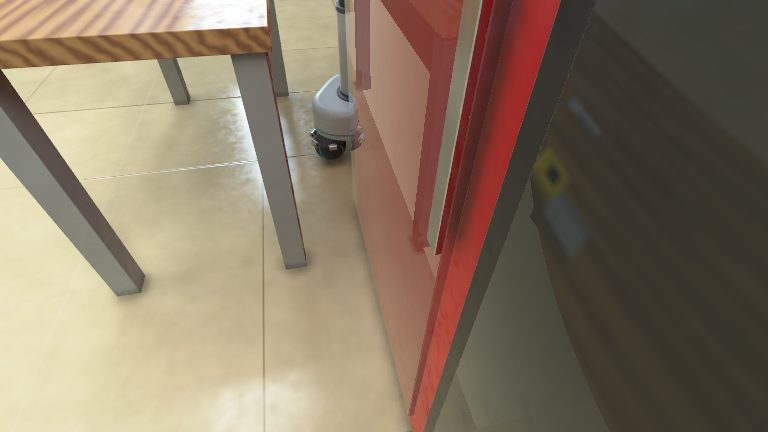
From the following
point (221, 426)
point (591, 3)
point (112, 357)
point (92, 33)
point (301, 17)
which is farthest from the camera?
point (301, 17)

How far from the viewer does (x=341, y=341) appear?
3.674 feet

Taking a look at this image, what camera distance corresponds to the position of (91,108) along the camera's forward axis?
1.986 metres

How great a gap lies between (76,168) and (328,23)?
201.2cm

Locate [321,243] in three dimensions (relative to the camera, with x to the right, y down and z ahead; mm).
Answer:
(-225, 99, 1381)

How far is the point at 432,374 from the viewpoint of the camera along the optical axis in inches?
26.38

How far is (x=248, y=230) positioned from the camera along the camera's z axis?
1417mm

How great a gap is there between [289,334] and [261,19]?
32.56 inches

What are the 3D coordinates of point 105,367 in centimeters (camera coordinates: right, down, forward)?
(-76.1, 41.4, 105.0)

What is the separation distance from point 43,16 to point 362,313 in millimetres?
1014

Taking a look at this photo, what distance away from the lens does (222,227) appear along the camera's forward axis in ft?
4.672

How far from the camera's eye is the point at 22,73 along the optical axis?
2237mm

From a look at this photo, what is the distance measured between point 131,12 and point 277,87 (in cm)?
132.9

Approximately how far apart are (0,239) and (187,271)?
2.335ft

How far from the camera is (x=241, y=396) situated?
39.59 inches

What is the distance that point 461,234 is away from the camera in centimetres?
44.0

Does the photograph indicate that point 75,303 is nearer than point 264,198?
Yes

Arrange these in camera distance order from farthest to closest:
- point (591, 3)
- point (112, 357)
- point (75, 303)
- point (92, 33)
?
point (75, 303) > point (112, 357) > point (92, 33) > point (591, 3)

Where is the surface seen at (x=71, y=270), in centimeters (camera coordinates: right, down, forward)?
(-103.5, 18.1, 127.2)

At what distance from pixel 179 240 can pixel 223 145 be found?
58.5 centimetres

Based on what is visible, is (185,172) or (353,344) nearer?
(353,344)

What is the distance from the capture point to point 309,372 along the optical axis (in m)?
1.054

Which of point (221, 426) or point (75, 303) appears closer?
point (221, 426)
